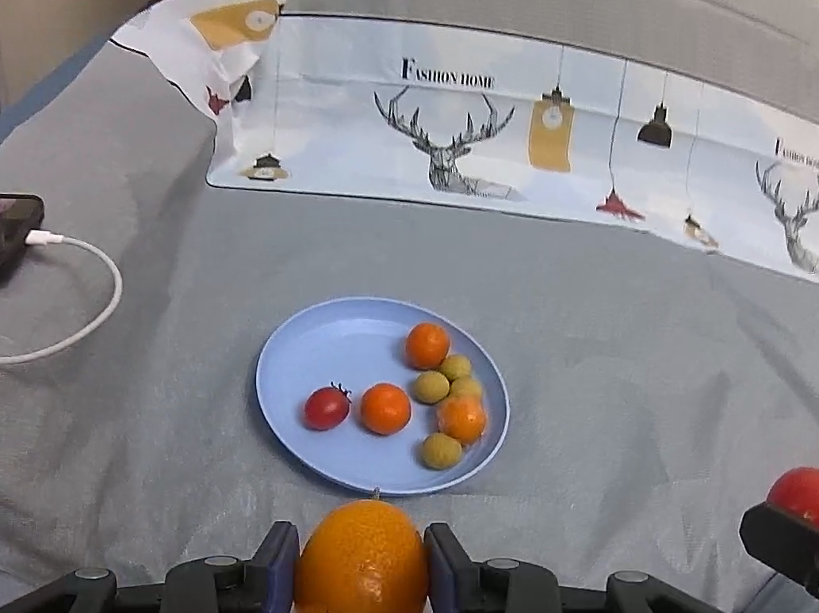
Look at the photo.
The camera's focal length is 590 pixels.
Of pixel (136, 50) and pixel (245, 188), pixel (245, 188) is lower.
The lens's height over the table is 35.8 cm.
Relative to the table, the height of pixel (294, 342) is 1.7 cm.
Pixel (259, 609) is 25.9 cm above the table.
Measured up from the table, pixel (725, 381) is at 0.0 cm.
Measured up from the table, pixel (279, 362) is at 1.7 cm.
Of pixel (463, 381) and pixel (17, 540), pixel (17, 540) is higher.
